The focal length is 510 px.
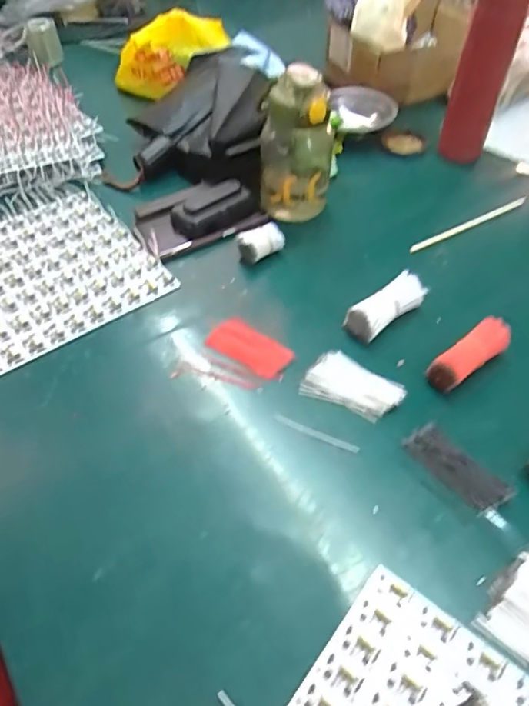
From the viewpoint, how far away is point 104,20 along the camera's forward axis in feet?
3.485

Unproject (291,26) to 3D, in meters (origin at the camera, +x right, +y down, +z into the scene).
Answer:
(0.063, -0.757, 1.177)

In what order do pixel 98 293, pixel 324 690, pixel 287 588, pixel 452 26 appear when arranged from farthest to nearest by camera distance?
pixel 452 26
pixel 98 293
pixel 287 588
pixel 324 690

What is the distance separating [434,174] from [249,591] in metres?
0.603

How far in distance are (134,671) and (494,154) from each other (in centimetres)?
77.4

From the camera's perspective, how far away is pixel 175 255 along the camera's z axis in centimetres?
61.3

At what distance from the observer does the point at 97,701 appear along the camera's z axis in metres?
0.330

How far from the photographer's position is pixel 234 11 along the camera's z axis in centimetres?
115.9

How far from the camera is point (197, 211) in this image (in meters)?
0.626

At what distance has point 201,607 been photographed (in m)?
0.369

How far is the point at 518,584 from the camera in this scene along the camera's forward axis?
367mm

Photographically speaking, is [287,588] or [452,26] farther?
[452,26]

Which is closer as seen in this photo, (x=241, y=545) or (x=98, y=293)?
(x=241, y=545)

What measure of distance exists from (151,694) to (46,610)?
0.322 ft

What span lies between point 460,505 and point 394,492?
53 mm

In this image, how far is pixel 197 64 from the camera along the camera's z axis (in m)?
0.778

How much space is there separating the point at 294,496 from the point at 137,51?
751 millimetres

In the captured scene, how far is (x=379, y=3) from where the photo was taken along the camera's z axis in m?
0.733

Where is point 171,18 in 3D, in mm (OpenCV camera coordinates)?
(-146, -529, 802)

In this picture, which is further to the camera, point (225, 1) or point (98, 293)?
point (225, 1)

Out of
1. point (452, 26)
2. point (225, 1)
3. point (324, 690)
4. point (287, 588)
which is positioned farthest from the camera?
point (225, 1)

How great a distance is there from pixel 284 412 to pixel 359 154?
1.536 feet

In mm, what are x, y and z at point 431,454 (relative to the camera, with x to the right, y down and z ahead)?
(146, 89, 443)
